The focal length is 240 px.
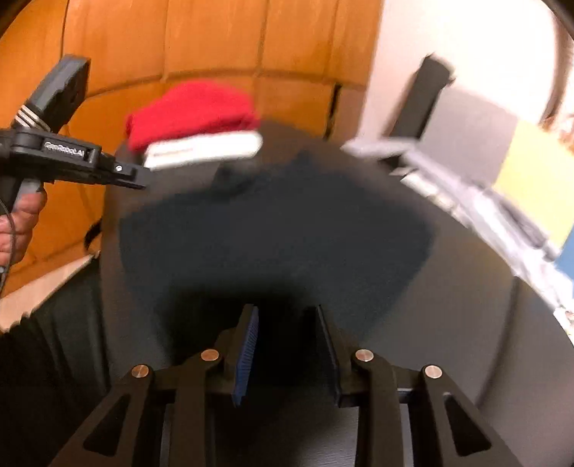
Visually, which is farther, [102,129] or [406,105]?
[406,105]

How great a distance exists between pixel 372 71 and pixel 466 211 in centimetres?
107.7

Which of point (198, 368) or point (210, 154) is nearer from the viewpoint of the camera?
point (198, 368)

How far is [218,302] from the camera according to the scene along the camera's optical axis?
15.7cm

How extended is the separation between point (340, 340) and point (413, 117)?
3.702ft

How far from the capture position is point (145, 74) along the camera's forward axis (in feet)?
1.80

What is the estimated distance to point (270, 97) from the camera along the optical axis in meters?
0.90

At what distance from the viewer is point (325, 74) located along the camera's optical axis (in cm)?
97.0

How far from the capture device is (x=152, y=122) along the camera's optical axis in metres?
0.34

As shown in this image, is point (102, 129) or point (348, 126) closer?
point (102, 129)

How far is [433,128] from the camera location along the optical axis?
2.518 feet

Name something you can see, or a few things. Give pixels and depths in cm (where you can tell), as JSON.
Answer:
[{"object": "black round table", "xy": [462, 324], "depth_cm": 16.6}, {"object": "folded red garment", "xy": [195, 109], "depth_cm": 37.9}, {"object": "black chair", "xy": [424, 90], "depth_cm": 80.2}, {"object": "orange padded sofa", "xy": [175, 36]}, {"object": "dark garment", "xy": [275, 224]}]

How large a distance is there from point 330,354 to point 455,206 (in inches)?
27.51

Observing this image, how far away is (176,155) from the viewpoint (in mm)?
368

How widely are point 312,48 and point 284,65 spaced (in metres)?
0.18

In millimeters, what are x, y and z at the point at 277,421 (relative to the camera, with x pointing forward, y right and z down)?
(99, -5, 103)

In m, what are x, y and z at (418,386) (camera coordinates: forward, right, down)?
(0.059, 0.046, 0.051)

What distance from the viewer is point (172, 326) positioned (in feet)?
0.45
